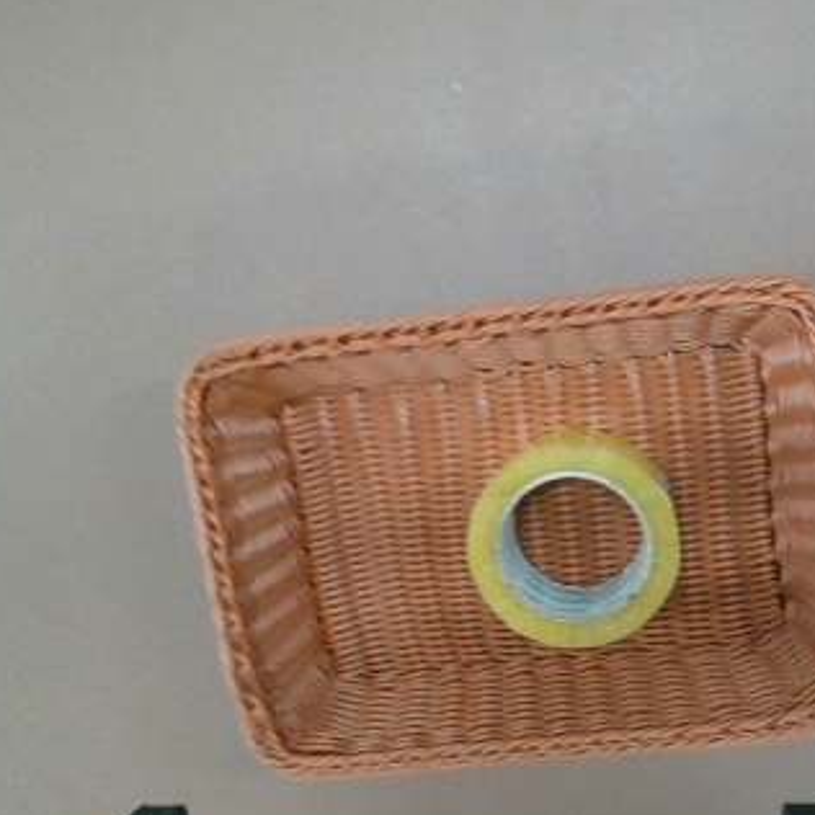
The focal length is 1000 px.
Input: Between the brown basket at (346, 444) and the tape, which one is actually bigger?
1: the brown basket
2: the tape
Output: 1
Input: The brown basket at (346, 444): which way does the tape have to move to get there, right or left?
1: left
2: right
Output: 1
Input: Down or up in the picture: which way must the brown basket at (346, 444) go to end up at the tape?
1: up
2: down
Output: 2
